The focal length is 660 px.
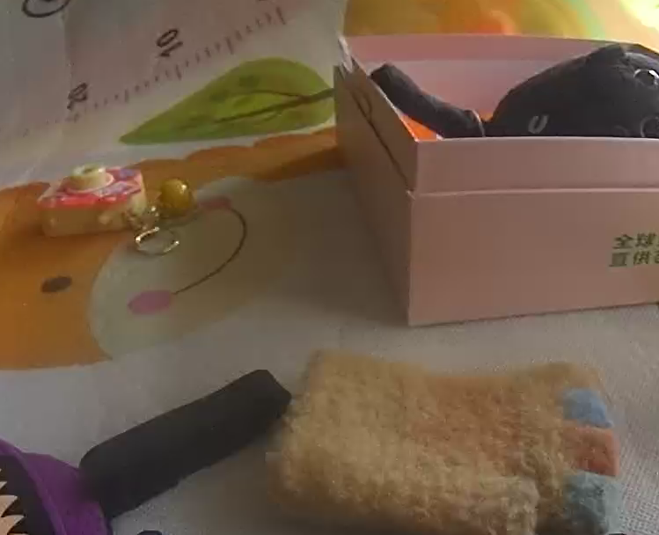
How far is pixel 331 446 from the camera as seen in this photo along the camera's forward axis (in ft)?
0.509

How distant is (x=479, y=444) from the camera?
16.2 centimetres

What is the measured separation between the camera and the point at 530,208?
21.1cm

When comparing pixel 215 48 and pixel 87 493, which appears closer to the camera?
pixel 87 493

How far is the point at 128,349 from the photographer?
0.232 metres

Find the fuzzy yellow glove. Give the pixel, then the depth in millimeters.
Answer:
[442,469], 151 millimeters

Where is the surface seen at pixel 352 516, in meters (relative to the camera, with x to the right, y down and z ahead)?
(0.005, 0.058, 0.146)

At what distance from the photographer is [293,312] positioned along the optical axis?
0.245 metres

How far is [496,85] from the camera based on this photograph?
37.9 centimetres

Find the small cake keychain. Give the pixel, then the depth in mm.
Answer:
(99, 201), 310 mm

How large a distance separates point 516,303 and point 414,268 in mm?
41

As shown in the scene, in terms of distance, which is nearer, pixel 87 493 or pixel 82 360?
pixel 87 493

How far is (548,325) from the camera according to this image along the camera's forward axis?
0.753ft

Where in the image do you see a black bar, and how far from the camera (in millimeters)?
(187, 438), 175 millimeters

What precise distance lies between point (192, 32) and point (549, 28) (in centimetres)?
30.3

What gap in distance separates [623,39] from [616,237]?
31.7cm

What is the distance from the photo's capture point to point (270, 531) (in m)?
0.159

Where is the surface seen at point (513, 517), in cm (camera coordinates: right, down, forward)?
(4.2, 5.6, 13.8)

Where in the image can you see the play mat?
(293, 293)

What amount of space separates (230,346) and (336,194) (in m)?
0.131

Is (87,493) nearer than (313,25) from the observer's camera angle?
Yes
